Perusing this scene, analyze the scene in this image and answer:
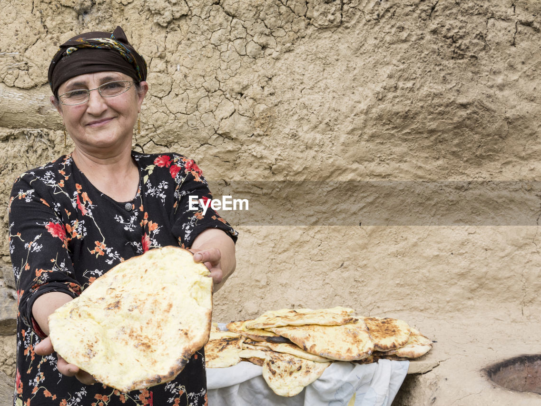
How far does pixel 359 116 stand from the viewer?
9.92 feet

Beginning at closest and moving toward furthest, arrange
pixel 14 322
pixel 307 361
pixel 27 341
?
pixel 27 341 < pixel 307 361 < pixel 14 322

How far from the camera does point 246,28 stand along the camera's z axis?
2956mm

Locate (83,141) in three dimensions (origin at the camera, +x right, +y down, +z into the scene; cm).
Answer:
(-56, -18, 160)

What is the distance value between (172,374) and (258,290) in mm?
1869

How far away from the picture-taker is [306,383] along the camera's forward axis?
2277 millimetres

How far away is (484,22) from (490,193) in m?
0.99

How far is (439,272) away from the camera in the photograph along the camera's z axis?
3.24m

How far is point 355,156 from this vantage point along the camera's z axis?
309 centimetres

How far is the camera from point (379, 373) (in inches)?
94.9

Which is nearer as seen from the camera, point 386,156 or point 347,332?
point 347,332

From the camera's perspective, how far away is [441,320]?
3.20m

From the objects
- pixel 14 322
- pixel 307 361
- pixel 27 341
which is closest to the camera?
pixel 27 341

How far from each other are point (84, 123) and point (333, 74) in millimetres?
1755

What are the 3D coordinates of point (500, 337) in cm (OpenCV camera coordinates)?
(127, 74, 298)

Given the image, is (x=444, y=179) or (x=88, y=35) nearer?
(x=88, y=35)

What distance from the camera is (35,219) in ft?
4.72

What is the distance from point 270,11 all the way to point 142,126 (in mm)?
946

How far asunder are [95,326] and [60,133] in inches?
72.8

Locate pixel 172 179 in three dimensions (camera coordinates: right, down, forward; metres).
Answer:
(-0.31, -0.07, 1.71)

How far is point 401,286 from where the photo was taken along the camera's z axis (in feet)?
10.6

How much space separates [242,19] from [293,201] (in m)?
1.06
